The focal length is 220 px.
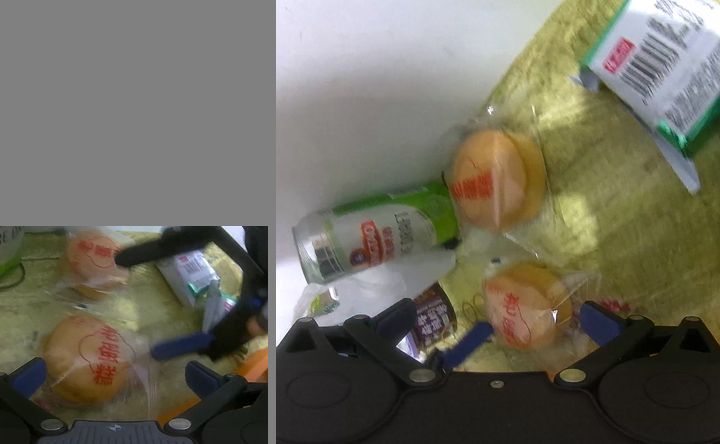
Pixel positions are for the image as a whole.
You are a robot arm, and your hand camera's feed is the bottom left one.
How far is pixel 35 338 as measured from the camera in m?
0.183

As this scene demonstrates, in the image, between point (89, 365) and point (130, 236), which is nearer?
point (89, 365)

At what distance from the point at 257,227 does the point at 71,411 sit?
0.647ft

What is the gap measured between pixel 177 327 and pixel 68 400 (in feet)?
0.533

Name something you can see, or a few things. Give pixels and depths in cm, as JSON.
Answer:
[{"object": "yellow-green mat", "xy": [6, 317], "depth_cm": 17.4}]

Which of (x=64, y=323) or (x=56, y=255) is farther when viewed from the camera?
(x=56, y=255)

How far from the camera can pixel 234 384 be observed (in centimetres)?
8.9

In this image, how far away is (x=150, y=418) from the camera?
21.2cm

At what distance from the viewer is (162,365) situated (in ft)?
0.791

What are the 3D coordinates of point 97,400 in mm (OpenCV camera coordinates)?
(-28, 52, 165)

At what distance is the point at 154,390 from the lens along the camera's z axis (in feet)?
0.740

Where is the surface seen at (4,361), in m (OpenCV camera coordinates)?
(-0.111, 0.025, 0.162)

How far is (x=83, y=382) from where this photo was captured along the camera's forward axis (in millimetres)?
153

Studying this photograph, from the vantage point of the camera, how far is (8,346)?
0.552 feet

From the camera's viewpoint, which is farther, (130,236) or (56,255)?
(130,236)

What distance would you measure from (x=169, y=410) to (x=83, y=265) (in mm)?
175

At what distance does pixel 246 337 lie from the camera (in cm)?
16.9

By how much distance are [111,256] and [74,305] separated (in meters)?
0.063
